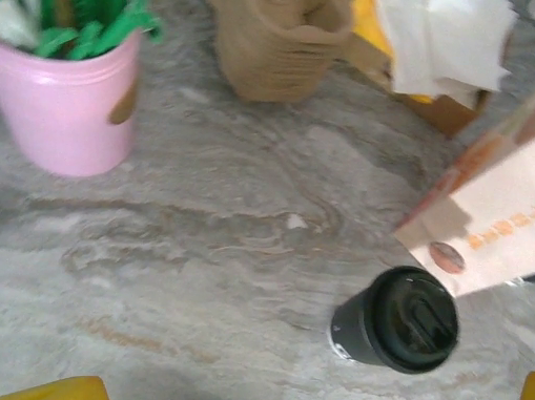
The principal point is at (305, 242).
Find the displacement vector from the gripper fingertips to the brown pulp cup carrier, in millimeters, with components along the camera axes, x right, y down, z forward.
(-22, -210, 257)
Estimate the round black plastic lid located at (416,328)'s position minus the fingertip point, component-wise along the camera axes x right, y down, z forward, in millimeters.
(86, 33, 231)
